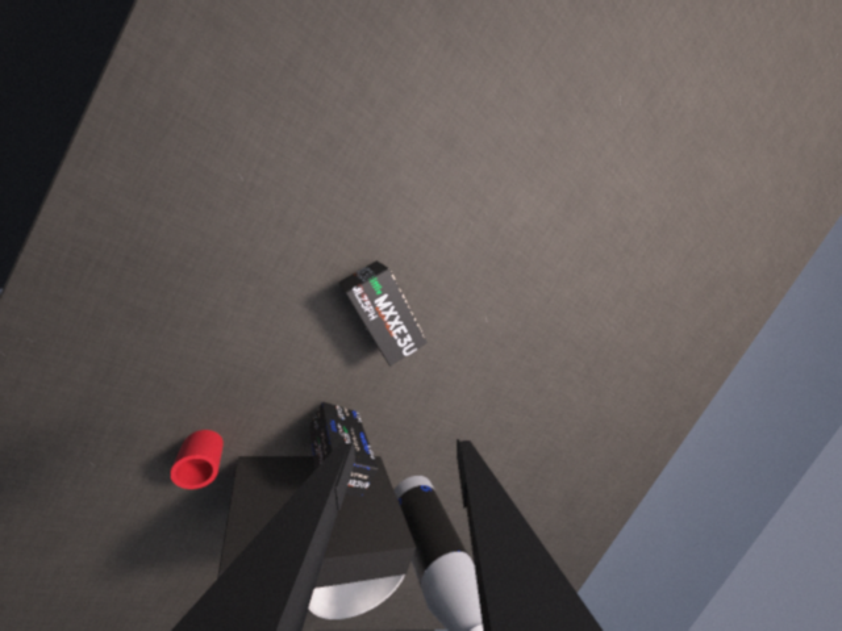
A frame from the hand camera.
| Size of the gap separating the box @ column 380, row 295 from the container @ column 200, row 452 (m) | 0.16 |
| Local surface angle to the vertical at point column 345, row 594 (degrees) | 34 |
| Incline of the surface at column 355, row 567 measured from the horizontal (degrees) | 0 |
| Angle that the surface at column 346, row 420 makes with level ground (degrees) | 90 |
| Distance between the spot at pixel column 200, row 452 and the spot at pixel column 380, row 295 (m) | 0.19 |
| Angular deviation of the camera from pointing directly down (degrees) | 28 |
